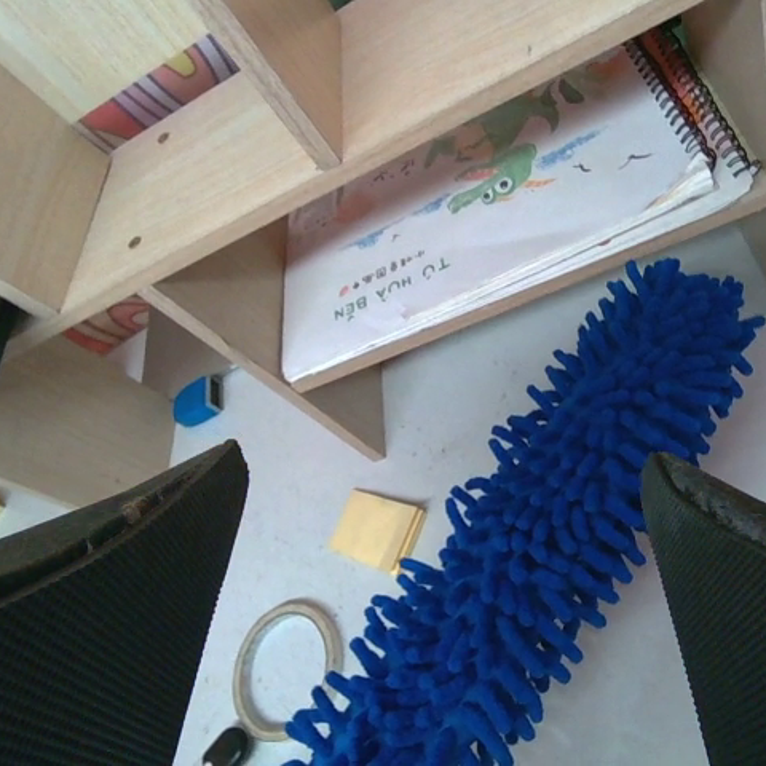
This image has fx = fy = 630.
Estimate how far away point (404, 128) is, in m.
0.276
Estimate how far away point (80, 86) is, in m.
0.378
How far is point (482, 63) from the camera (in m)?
0.273
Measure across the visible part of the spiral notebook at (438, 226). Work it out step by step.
Physical size ≈ 29.6 cm
Endpoints: (286, 292), (714, 108)
Size in pixels = sqrt((714 - 286)^2 + (292 - 108)^2) = 466 px
